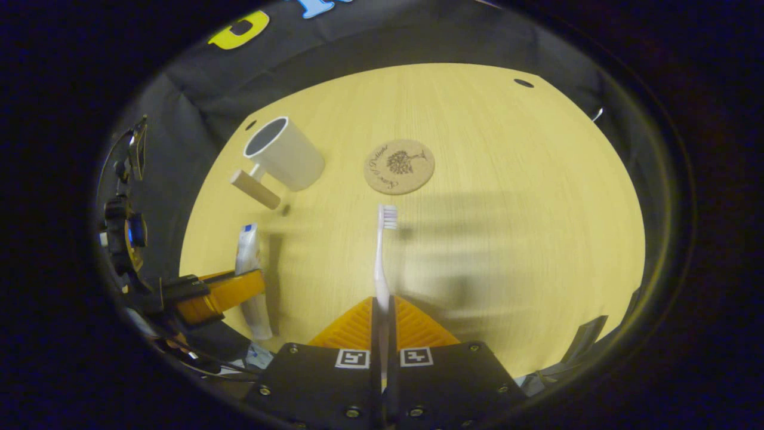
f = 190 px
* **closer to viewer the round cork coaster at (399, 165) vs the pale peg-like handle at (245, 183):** The pale peg-like handle
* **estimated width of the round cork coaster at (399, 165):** 7.7 cm
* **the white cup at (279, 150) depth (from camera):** 16.1 cm
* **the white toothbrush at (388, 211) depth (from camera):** 14.8 cm
